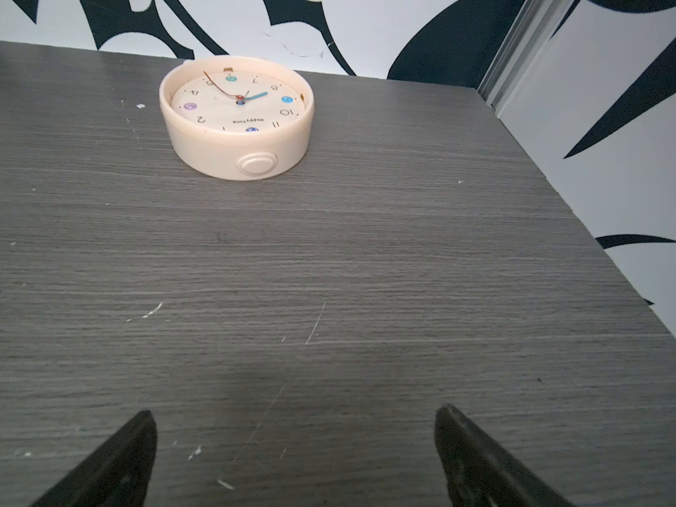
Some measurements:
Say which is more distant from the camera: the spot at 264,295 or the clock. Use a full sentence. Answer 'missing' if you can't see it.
Measured from the camera, the farther of the spot at 264,295 and the clock is the clock.
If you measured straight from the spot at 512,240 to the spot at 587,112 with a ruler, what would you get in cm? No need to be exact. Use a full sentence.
Measured point to point, the spot at 512,240 and the spot at 587,112 are 20 cm apart.
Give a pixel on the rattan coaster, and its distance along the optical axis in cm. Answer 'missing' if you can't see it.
missing
